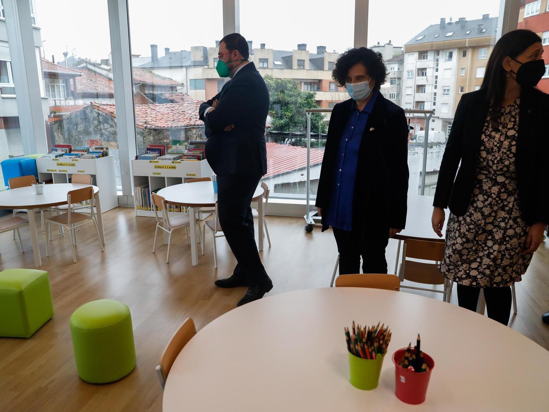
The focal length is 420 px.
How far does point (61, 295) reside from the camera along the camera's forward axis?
3.60 meters

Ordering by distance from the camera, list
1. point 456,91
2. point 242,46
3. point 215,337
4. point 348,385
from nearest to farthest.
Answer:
1. point 348,385
2. point 215,337
3. point 242,46
4. point 456,91

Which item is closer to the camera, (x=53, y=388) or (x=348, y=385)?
(x=348, y=385)

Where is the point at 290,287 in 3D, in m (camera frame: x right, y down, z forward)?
(0.14, 0.72, 3.72)

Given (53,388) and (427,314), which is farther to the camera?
(53,388)

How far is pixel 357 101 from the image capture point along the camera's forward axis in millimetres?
2441

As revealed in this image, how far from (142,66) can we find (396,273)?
4.73 meters

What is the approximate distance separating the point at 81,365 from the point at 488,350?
2159mm

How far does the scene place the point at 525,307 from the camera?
131 inches

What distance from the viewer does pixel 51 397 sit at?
2.34 metres

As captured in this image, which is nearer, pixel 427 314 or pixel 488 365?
pixel 488 365

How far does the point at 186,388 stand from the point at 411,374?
646mm

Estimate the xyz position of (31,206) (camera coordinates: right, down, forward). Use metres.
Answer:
(-2.28, 0.01, 3.93)

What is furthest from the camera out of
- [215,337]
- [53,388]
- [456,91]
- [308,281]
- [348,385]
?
[456,91]

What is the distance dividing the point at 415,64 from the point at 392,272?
292 cm

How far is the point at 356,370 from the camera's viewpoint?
121 centimetres

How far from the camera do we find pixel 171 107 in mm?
6304

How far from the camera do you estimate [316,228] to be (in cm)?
550

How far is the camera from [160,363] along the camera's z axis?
133 centimetres

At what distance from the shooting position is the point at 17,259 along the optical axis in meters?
4.40

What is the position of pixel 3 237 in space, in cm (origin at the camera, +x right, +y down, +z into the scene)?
(-333, 39, 514)

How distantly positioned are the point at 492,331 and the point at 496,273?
0.62 m

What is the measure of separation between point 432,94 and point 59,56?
5.46m
